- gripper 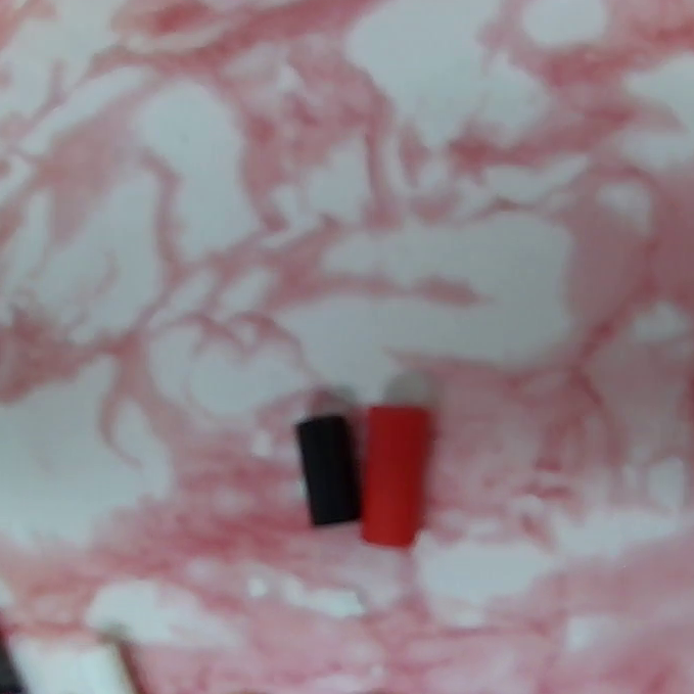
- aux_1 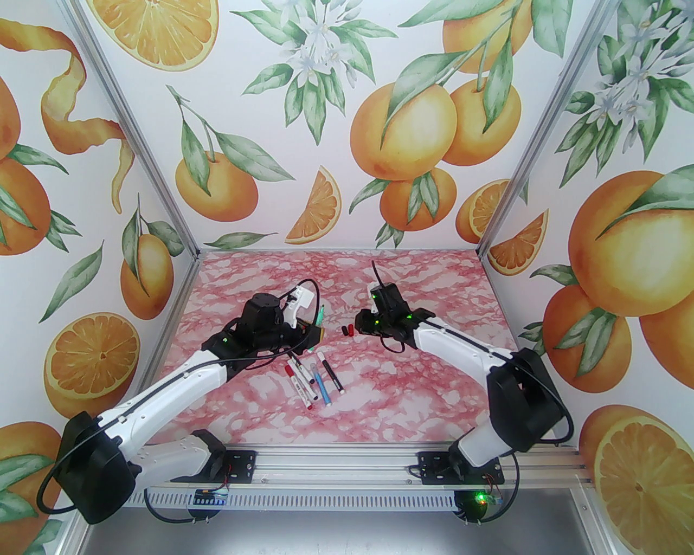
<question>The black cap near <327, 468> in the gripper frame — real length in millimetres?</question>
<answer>About 31 millimeters</answer>
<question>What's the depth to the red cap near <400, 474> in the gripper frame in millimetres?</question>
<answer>About 180 millimeters</answer>
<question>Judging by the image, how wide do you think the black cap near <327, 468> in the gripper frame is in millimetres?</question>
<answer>About 16 millimeters</answer>
